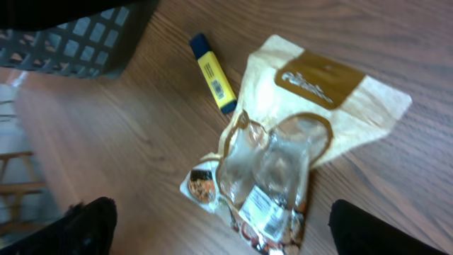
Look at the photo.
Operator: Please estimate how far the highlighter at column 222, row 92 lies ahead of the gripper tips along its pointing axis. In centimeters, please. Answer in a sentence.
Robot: Along the gripper's pointing direction, the highlighter at column 222, row 92 lies ahead of the fingertips by 20 cm.
